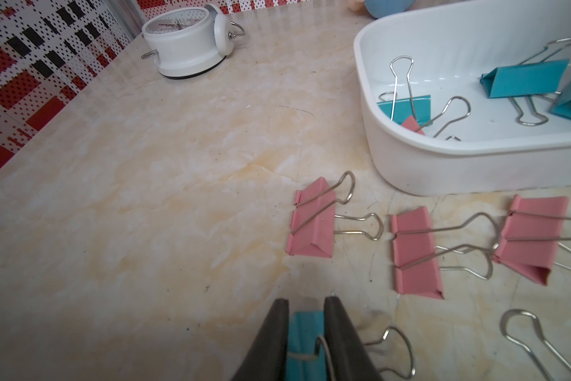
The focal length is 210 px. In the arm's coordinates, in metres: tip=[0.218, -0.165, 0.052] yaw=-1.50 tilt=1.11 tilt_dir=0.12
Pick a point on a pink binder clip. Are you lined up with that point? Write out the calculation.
Pink binder clip: pixel (418, 271)
Where the gripper would land if it went straight down: (312, 323)
Offset right in the picture ≈ 0.066 m
Offset up in the picture ≈ 0.022 m
Picture right, in the arm's axes = (cos(yaw), sin(yaw)) = (cos(-1.50), sin(-1.50)) = (0.071, -0.997)
Picture up, in the arm's axes = (-sin(yaw), cos(yaw)) = (0.997, 0.071)
Move = offset right * picture right + offset up * picture up = 0.066 * (0.071, -0.997) + 0.022 * (0.997, 0.071) = (0.027, -0.064) m
Target = tip + move = (0.218, -0.165) + (0.027, -0.064) = (0.245, -0.229) m
Distance to move = sqrt(0.027^2 + (-0.064)^2) = 0.069 m
Lined up (within 0.02 m)? 0.069 >= 0.02, so no
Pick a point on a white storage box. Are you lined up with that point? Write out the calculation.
White storage box: pixel (468, 37)
Where the gripper would land if it went straight down: (312, 323)
Offset right in the picture ≈ 0.165 m
Offset up in the picture ≈ 0.220 m
Picture right, in the arm's axes = (cos(yaw), sin(yaw)) = (cos(-1.50), sin(-1.50)) = (0.071, -0.997)
Picture up, in the arm's axes = (-sin(yaw), cos(yaw)) = (0.997, 0.071)
Move = offset right * picture right + offset up * picture up = 0.165 * (0.071, -0.997) + 0.220 * (0.997, 0.071) = (0.231, -0.149) m
Target = tip + move = (0.218, -0.165) + (0.231, -0.149) = (0.449, -0.314) m
Distance to move = sqrt(0.231^2 + (-0.149)^2) = 0.275 m
Lined up (within 0.02 m)? 0.275 >= 0.02, so no
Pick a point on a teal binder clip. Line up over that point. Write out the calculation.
Teal binder clip: pixel (530, 78)
Where the gripper would land if it went straight down: (312, 323)
Offset right in the picture ≈ 0.211 m
Offset up in the picture ≈ 0.179 m
Picture right, in the arm's axes = (cos(yaw), sin(yaw)) = (cos(-1.50), sin(-1.50)) = (0.071, -0.997)
Picture up, in the arm's axes = (-sin(yaw), cos(yaw)) = (0.997, 0.071)
Move = offset right * picture right + offset up * picture up = 0.211 * (0.071, -0.997) + 0.179 * (0.997, 0.071) = (0.193, -0.198) m
Target = tip + move = (0.218, -0.165) + (0.193, -0.198) = (0.411, -0.363) m
Distance to move = sqrt(0.193^2 + (-0.198)^2) = 0.277 m
Lined up before moving (within 0.02 m)? 0.277 >= 0.02, so no
